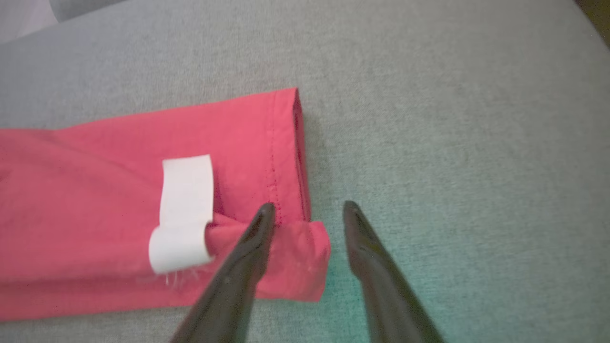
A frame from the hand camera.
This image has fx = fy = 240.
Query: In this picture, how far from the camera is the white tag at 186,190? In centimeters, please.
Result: Roughly 11.9 centimeters from the viewpoint.
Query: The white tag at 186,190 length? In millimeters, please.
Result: Probably 58 millimeters.
